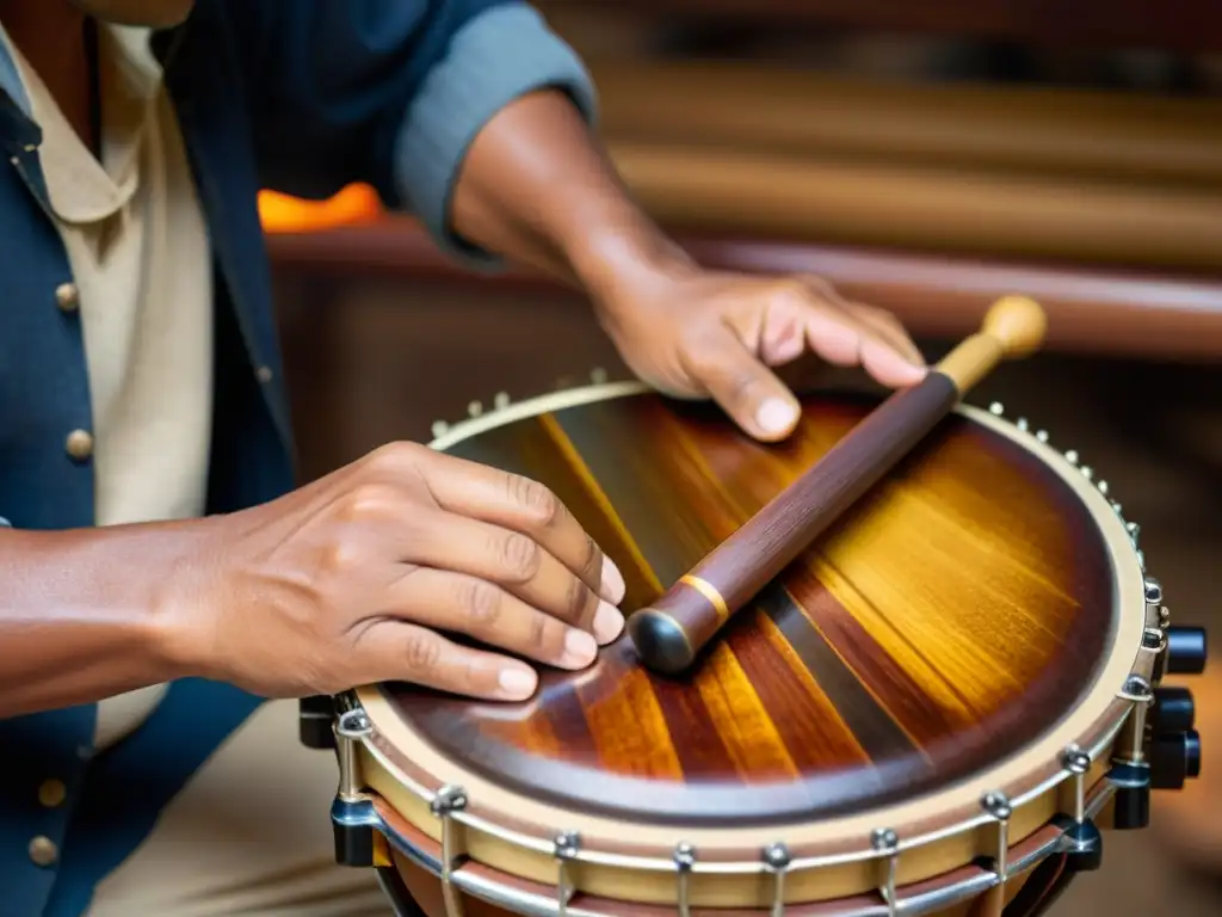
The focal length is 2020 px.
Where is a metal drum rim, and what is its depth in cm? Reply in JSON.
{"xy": [820, 835], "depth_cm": 72.7}
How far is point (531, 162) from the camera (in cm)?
108.8
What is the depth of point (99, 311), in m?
0.965
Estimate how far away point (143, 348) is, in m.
1.002
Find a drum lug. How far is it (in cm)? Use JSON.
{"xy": [1077, 819], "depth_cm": 77.7}
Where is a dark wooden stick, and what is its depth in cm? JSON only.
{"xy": [822, 494], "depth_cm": 87.3}
